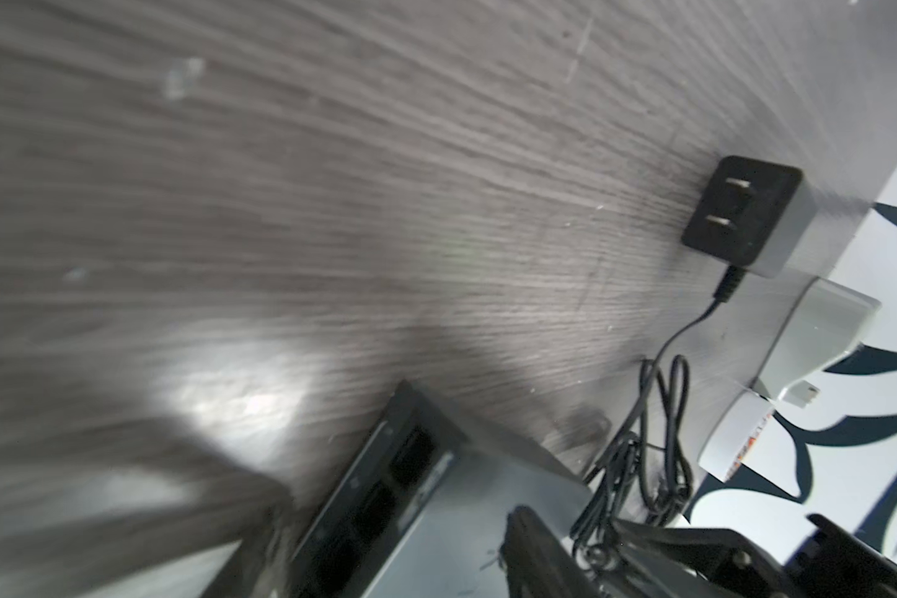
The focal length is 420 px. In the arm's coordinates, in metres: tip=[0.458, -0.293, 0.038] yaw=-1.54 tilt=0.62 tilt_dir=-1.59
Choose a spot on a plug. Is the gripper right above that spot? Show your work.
Plug: pixel (754, 212)
Where the gripper would land: (391, 537)
Gap right in the image ≈ 0.158 m
Gap up in the image ≈ 0.043 m
Image right, in the arm's axes = (cos(yaw), sin(yaw)) = (cos(-1.54), sin(-1.54)) = (0.031, -1.000)
Image up, in the arm's axes = (-sin(yaw), cos(yaw)) = (1.000, 0.031)
Move = gap right × image right + gap up × image up = 0.158 × (0.031, -1.000) + 0.043 × (1.000, 0.031) = (0.048, -0.157) m
Goal = tip + move = (0.458, -0.293) + (0.048, -0.157) = (0.506, -0.450) m
Distance to move = √(0.048² + (-0.157)²) = 0.164 m
Lined up (within 0.02 m)? 0.164 ≥ 0.02, so no
